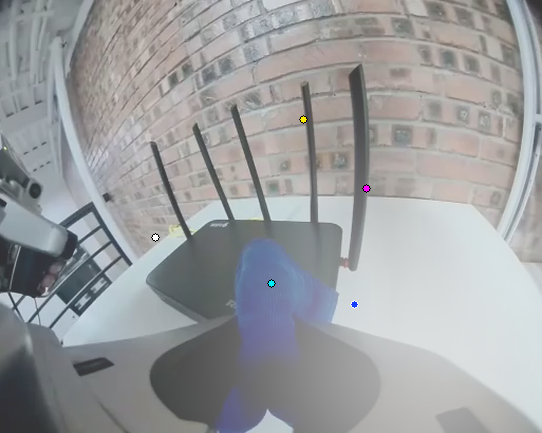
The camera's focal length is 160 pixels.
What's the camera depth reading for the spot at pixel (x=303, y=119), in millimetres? approx. 358 millimetres
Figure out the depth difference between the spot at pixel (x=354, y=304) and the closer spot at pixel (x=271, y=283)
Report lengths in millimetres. approx. 62 millimetres
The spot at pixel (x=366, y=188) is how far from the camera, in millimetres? approx. 134 millimetres
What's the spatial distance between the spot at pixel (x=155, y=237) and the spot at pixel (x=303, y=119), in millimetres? approx. 1240 millimetres
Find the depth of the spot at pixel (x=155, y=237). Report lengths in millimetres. approx. 1050 millimetres
